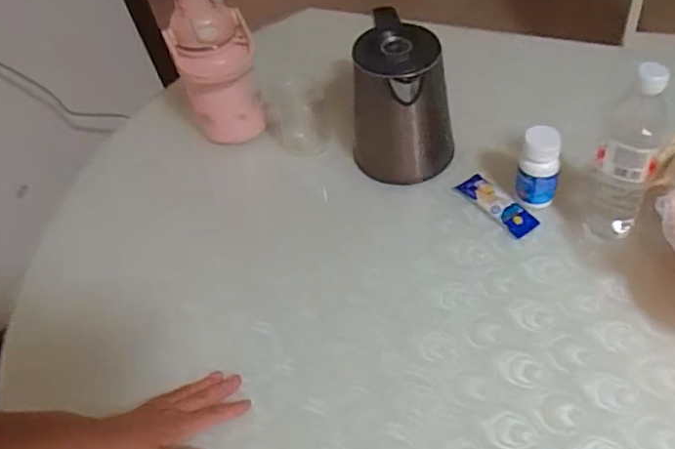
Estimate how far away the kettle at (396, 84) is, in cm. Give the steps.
Opposite edges: (389, 6), (391, 185)
True span: about 24.4 cm
Apparent span = sqrt((391 - 389)^2 + (185 - 6)^2) = 179 px
Focal length: about 580 px
Depth = focal length * true span / apparent span = 580 * 24.4 / 179 = 79.1 cm
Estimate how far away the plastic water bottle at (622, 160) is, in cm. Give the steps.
Opposite edges: (659, 63), (598, 236)
True span: about 21.1 cm
Apparent span = sqrt((659 - 598)^2 + (236 - 63)^2) = 183 px
Depth = focal length * true span / apparent span = 580 * 21.1 / 183 = 66.9 cm
